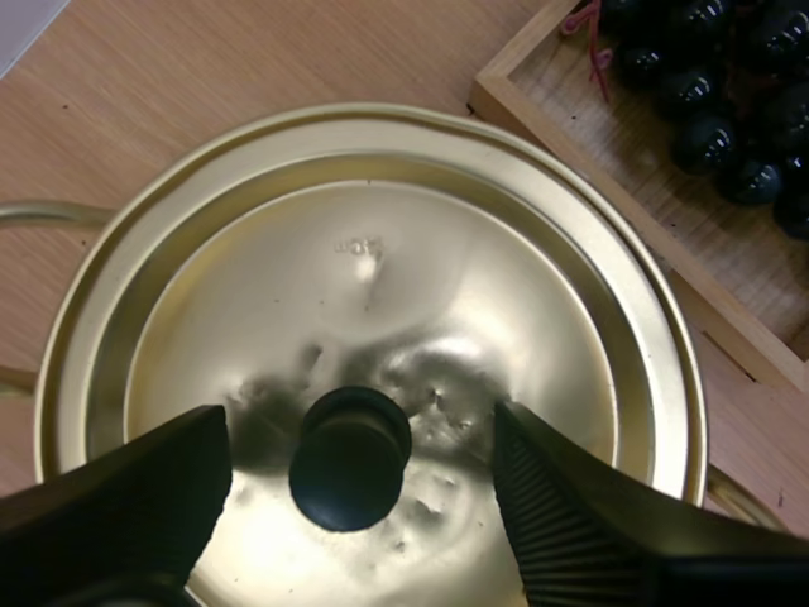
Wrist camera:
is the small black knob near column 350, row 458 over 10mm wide yes
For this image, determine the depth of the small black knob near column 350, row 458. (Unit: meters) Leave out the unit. 0.106
